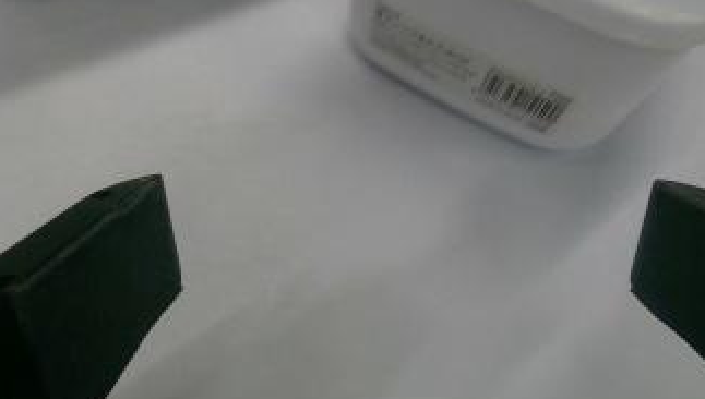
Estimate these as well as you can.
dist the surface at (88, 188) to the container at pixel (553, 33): 14.2 centimetres
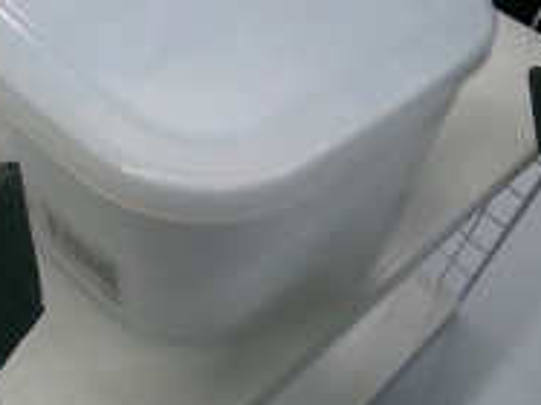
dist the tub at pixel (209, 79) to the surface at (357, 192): 5.0 centimetres
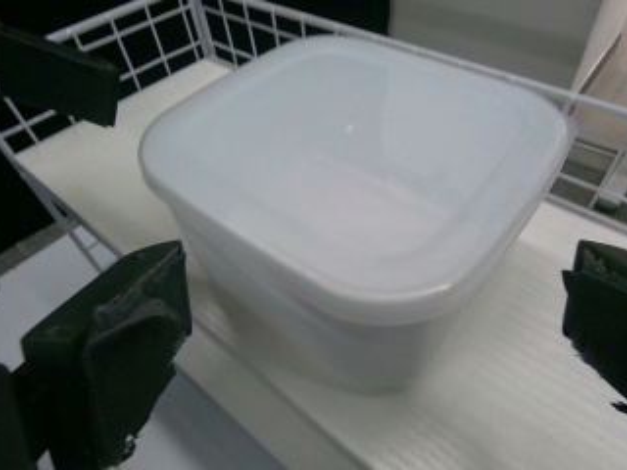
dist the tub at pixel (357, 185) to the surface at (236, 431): 28.2 centimetres
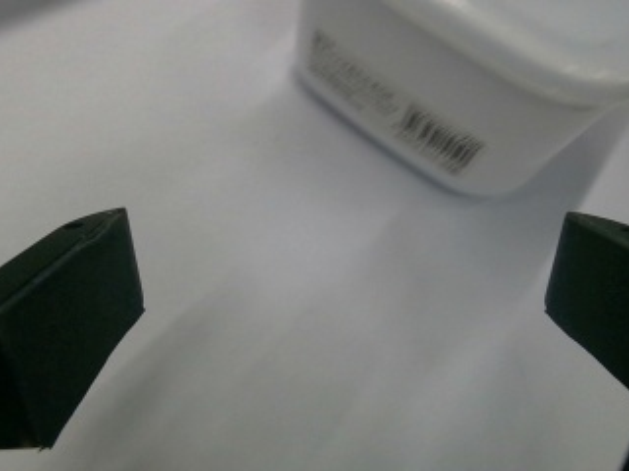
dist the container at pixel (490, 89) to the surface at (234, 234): 8.7 centimetres
